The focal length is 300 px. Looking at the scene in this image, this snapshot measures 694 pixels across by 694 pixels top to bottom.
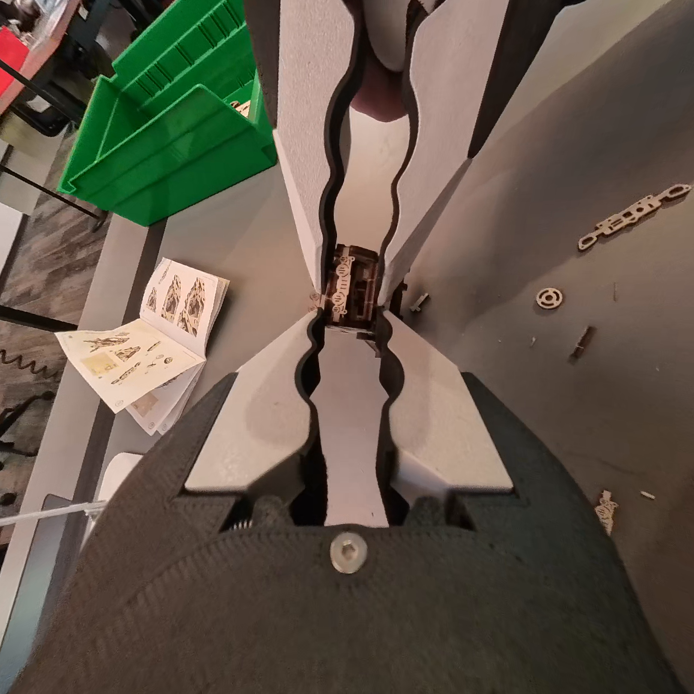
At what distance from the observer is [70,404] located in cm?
43.9

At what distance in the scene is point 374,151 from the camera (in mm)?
282

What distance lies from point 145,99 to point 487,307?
0.602 metres

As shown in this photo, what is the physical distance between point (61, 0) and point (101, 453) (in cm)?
253.5

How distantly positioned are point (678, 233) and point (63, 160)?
5.340m

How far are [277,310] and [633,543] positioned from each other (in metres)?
0.279

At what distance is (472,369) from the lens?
191 millimetres

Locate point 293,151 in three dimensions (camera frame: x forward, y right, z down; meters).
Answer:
(0.109, -0.019, -0.071)

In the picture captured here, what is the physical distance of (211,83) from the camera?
436 mm

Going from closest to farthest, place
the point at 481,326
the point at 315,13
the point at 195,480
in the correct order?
the point at 195,480, the point at 315,13, the point at 481,326

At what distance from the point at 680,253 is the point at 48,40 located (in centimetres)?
237.8

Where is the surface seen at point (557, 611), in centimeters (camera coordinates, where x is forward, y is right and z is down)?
(4.3, 3.0, 3.8)

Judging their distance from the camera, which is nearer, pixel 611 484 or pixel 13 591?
pixel 611 484

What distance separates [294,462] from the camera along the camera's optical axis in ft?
0.225

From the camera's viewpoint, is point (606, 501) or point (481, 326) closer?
point (606, 501)

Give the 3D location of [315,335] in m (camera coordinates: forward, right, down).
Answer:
(0.118, -0.012, -0.005)

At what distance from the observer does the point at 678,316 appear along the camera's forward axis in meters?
0.150

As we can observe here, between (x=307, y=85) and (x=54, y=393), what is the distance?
2.741 m

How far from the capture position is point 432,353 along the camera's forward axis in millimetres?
101

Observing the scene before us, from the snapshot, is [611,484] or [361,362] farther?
[361,362]

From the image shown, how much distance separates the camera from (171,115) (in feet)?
0.942

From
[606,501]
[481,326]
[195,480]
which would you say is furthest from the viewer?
[481,326]

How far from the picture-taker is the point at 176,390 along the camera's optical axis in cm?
31.4
